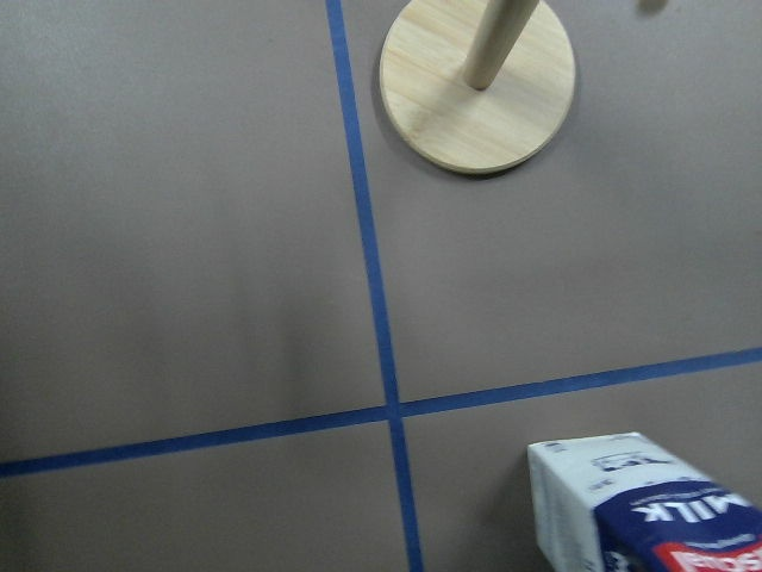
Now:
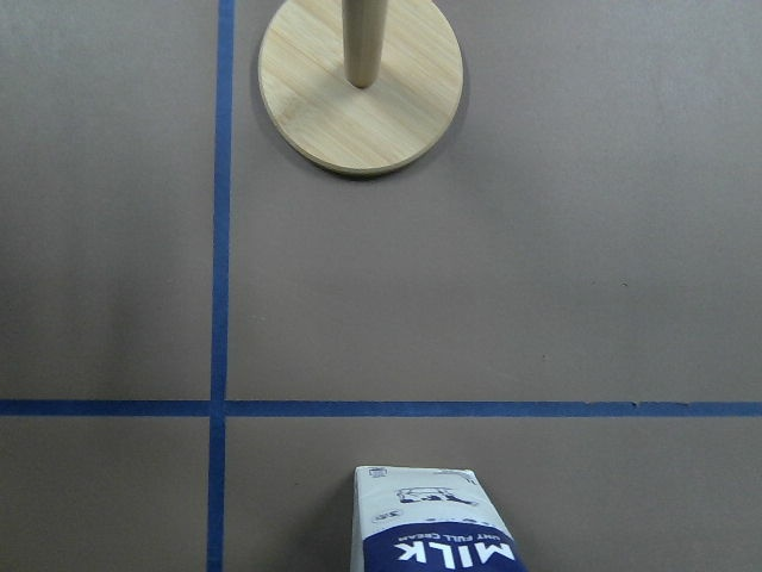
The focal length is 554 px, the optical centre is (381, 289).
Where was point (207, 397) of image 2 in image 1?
[383, 402]
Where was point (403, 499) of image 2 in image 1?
[604, 468]
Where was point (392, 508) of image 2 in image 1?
[601, 477]
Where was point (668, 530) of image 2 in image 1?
out of view
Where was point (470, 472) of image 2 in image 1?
[637, 434]
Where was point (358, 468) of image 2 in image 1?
[531, 446]
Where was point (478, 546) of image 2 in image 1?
[707, 499]
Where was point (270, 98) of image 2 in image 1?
[398, 116]
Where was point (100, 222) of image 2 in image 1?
[259, 258]
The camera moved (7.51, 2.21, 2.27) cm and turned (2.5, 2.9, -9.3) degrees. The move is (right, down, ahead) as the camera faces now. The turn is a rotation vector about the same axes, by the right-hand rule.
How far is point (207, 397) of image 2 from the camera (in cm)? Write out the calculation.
In image 1: (383, 402)
Lens distortion: small
Corrected for the turn = (383, 402) rotated by (-2.5, -2.9, 9.3) degrees = (334, 424)
Shift in x = 334 - 207 = 127 px
Pixels from centre = 334 - 381 = -47 px
Depth = (focal length × move right - pixels from centre × move ahead) / shift = (554 × 7.51 - (-47) × 2.27) / 127 = (4160.54 - (-106.69)) / 127 = 4267.23 / 127 = 33.6 cm
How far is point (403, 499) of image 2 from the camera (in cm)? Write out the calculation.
In image 1: (604, 468)
Lens distortion: small
Corrected for the turn = (604, 468) rotated by (-2.5, -2.9, 9.3) degrees = (542, 523)
Shift in x = 542 - 403 = 139 px
Pixels from centre = 542 - 381 = 161 px
Depth = (focal length × move right - pixels from centre × move ahead) / shift = (554 × 7.51 - 161 × 2.27) / 139 = (4160.54 - 365.47) / 139 = 3795.07 / 139 = 27.3 cm
